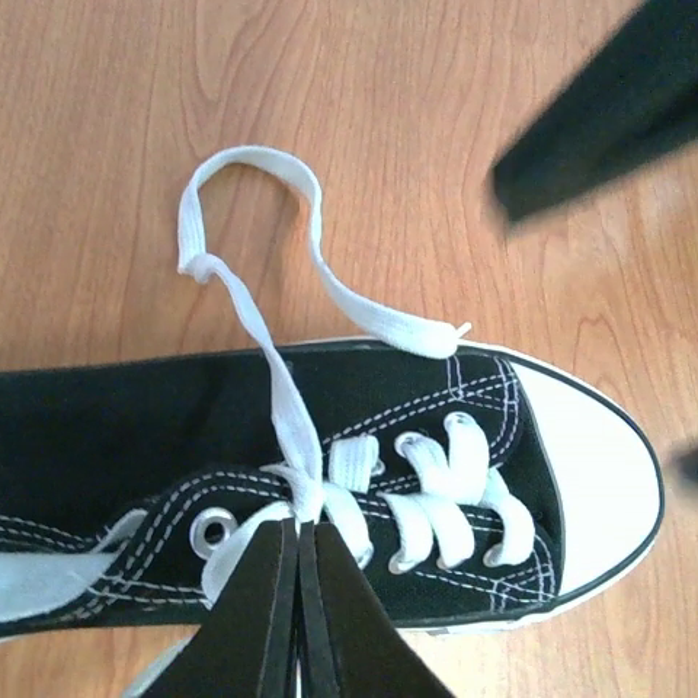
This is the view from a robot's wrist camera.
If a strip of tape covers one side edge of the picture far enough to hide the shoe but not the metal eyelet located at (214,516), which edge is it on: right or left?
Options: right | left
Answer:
left
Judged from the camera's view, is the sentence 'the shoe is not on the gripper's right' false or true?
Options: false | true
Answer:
true
